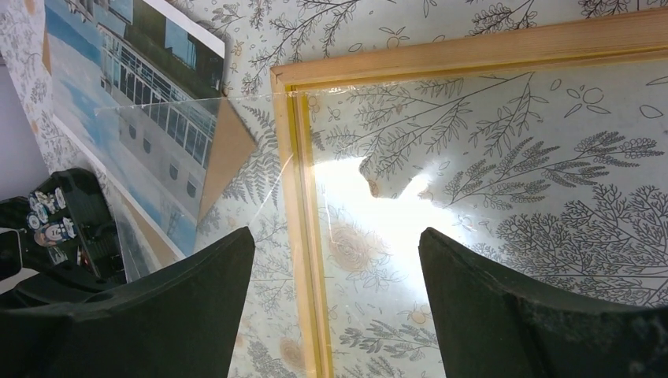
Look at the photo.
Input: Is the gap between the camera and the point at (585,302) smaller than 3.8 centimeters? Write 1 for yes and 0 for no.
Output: 0
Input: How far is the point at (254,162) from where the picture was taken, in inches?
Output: around 12.9 inches
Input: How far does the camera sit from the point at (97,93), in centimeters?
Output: around 47.0 centimeters
